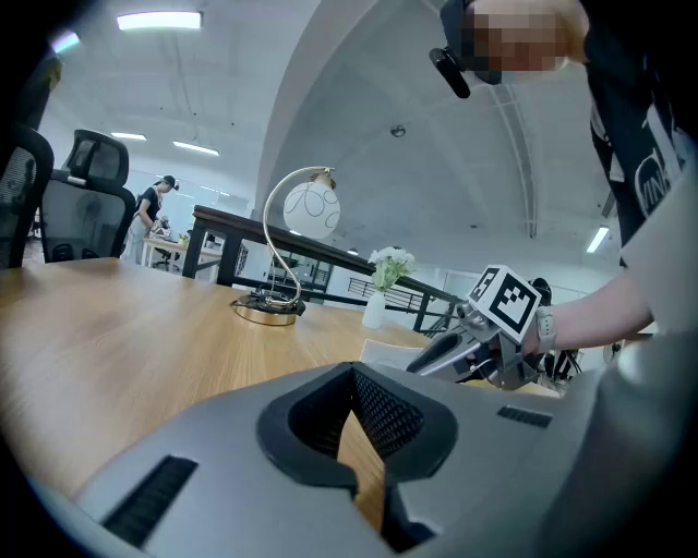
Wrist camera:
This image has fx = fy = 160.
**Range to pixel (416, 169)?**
Approx. 2.76m

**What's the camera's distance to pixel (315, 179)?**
Approx. 0.36m

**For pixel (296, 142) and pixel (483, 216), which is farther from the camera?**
Pixel (483, 216)

